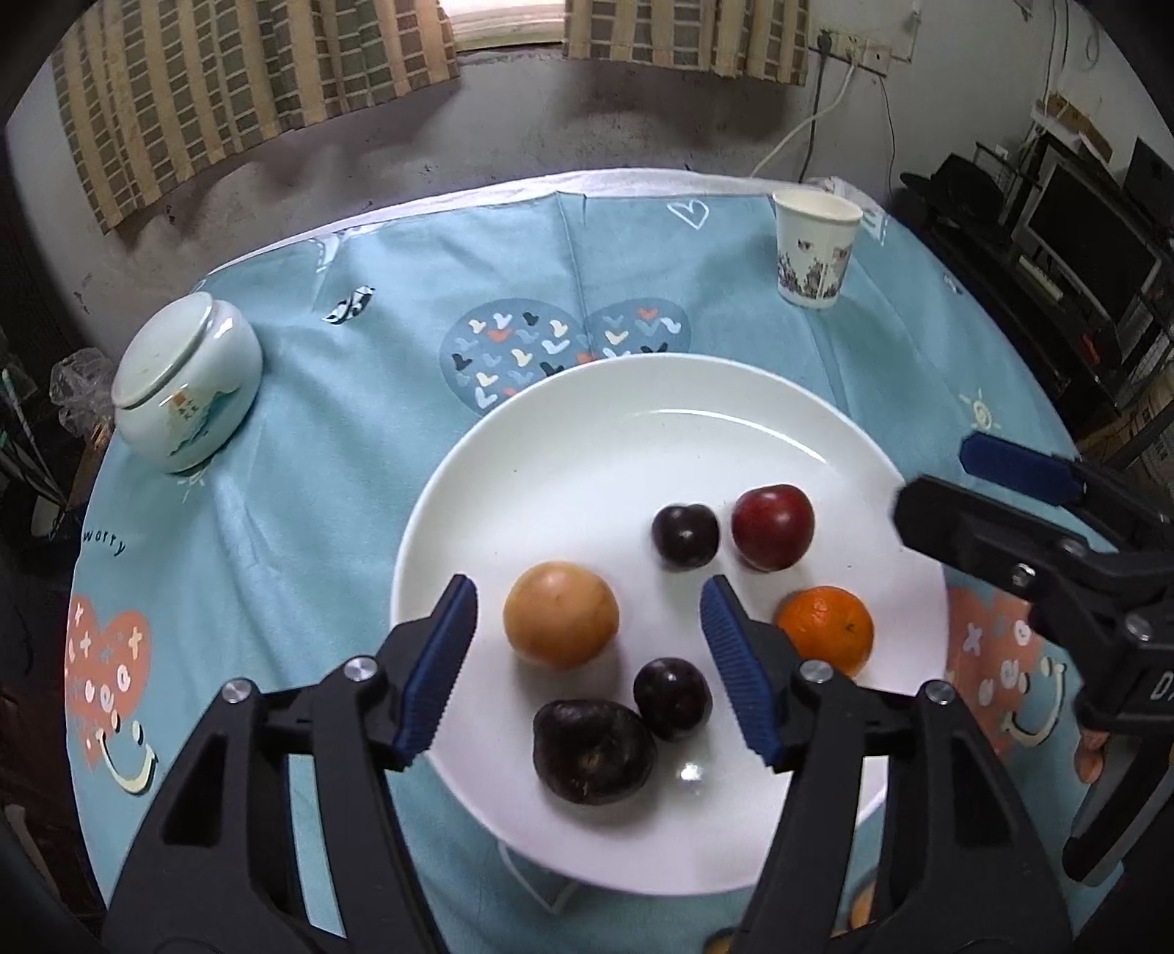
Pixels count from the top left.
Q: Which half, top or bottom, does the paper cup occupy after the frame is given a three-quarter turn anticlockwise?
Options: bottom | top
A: bottom
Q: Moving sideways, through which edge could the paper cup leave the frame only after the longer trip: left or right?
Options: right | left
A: left
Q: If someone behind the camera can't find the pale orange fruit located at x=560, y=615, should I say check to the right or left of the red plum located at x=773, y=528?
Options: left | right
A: left
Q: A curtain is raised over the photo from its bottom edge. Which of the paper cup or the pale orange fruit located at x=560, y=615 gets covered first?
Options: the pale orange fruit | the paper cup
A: the pale orange fruit
